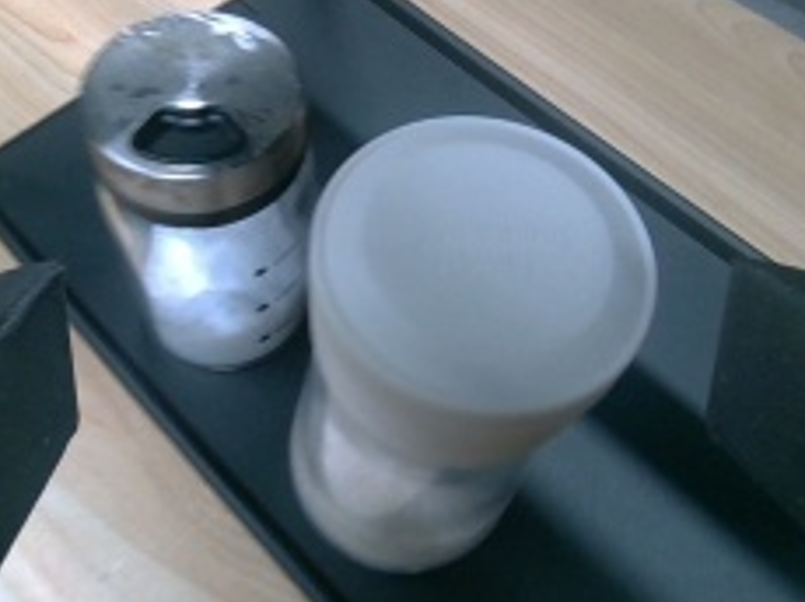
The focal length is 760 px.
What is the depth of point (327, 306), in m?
0.118
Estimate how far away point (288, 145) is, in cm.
17.8
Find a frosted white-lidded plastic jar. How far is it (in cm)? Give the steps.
Location: (460, 330)
Opposite edges: (313, 227), (557, 432)
Span in the image = √((557 - 313)² + (432 - 227)²) = 319 px
True span ≈ 4.9 cm
Depth = focal length × true span / span in the image = 760 × 4.9 / 319 = 11.7 cm
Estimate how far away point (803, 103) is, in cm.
33.6
